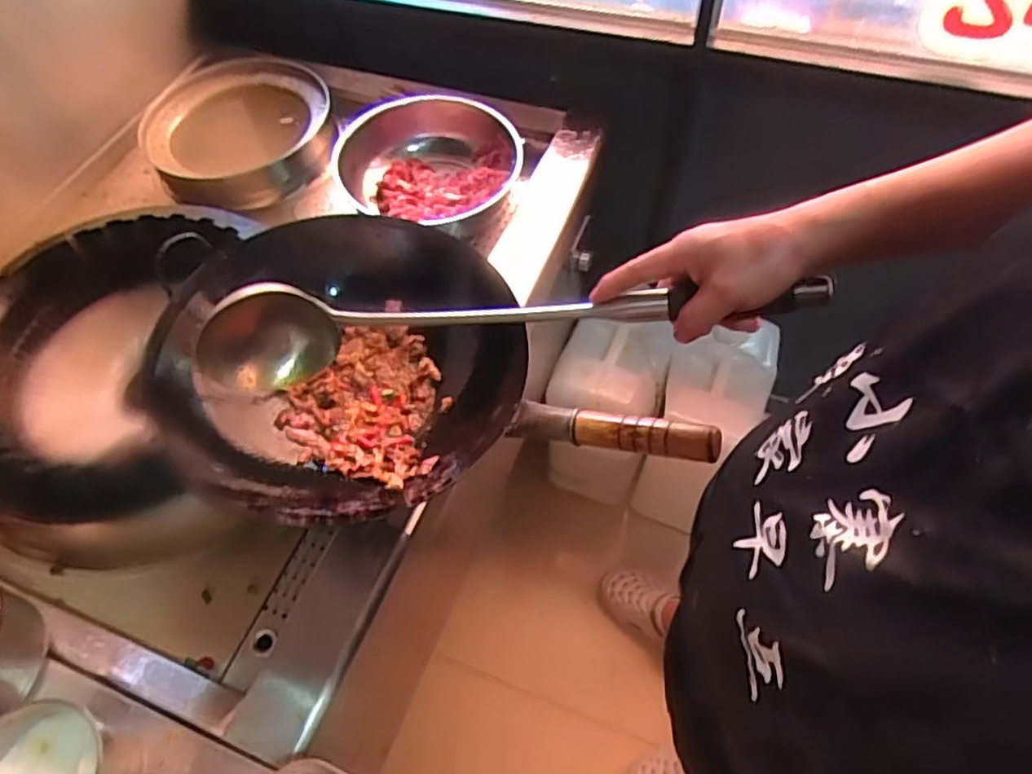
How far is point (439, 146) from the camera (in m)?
0.981
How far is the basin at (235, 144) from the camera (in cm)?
113.3
